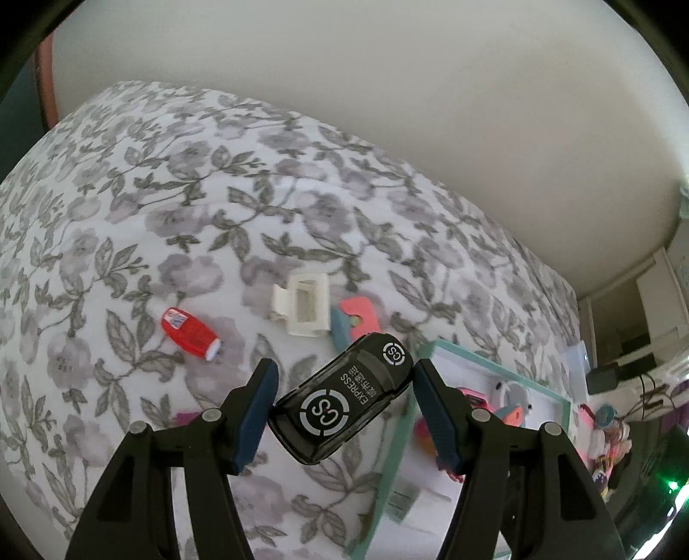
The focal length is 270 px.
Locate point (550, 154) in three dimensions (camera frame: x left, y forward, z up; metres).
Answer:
(-0.355, 0.299, 0.244)

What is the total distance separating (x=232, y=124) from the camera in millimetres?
320

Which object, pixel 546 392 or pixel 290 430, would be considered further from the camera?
pixel 546 392

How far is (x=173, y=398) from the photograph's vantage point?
0.174 m

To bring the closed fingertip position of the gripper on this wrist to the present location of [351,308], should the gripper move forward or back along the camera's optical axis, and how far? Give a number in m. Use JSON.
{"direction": "forward", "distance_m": 0.105}

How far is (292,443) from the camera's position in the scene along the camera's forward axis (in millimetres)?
91

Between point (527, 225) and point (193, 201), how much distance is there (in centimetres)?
56.6

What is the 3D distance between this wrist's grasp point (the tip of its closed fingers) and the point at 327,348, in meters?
0.105

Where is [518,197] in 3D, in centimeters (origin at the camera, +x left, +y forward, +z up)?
(-32.7, 39.0, 18.3)

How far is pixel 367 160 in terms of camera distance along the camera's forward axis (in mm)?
363

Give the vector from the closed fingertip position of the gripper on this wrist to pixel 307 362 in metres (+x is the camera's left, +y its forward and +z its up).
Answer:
(0.031, 0.093, -0.022)

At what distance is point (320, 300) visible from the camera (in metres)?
0.219

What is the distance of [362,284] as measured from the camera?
26.8 cm

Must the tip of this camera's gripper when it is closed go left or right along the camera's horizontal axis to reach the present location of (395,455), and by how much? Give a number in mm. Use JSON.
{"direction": "right", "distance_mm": 45}

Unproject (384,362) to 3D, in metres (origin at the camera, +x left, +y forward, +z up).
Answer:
(-0.018, 0.110, -0.028)

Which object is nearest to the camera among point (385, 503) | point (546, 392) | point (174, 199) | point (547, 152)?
point (385, 503)

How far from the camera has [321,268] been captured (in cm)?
26.3

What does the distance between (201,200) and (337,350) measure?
220 millimetres

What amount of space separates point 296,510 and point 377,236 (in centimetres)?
29.4

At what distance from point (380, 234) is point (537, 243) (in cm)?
39.3

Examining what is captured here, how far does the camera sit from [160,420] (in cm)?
16.2

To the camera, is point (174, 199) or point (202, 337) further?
point (174, 199)

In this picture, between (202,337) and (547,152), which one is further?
(547,152)

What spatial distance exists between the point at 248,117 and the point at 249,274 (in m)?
0.290

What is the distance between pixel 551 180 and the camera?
334mm

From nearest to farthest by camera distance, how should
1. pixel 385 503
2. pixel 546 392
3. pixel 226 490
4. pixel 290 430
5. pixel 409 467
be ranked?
1. pixel 226 490
2. pixel 290 430
3. pixel 385 503
4. pixel 409 467
5. pixel 546 392

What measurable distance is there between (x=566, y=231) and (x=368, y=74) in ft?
1.578
